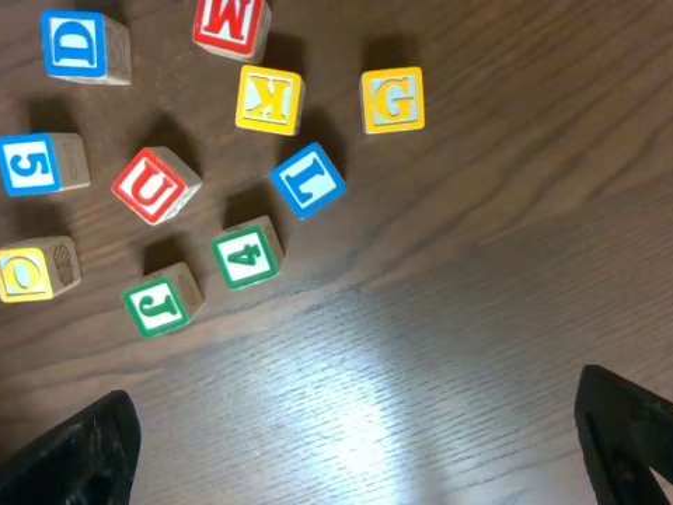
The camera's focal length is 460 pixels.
Distance of the blue-lettered cube from the lens in inches? Roughly is fine.
It's roughly 9 inches from the lens.
Camera view: the blue-lettered cube left or right of the gripper?
Should be left.
